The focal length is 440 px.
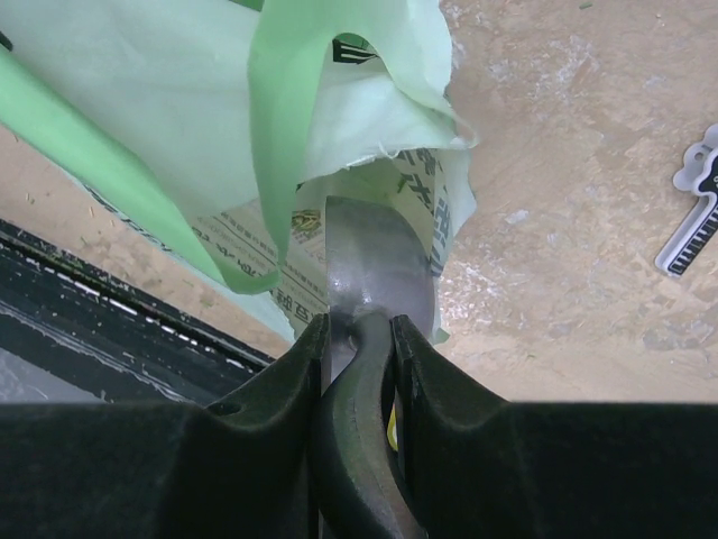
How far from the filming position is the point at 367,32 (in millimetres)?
121

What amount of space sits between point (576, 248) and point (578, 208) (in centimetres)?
3.0

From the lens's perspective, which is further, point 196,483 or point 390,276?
point 390,276

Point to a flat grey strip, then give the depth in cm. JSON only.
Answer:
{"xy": [370, 258], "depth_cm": 14.4}

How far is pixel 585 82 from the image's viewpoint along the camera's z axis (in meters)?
0.290

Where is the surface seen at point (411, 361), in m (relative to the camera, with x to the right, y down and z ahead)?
(0.010, 0.020, 0.102)

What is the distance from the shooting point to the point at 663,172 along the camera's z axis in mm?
298

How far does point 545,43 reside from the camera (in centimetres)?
28.6

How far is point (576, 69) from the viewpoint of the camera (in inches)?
11.34

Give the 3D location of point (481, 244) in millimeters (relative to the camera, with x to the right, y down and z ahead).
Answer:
(88, -24, 335)

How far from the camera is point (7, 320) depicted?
1.413ft

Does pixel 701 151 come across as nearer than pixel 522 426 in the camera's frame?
No

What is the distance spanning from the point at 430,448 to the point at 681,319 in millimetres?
342

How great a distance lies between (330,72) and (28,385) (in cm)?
50.3

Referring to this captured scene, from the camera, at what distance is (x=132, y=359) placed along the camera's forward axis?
424 mm

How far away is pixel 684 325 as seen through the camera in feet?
1.076

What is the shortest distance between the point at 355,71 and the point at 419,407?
3.94 inches

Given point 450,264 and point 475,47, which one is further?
point 450,264
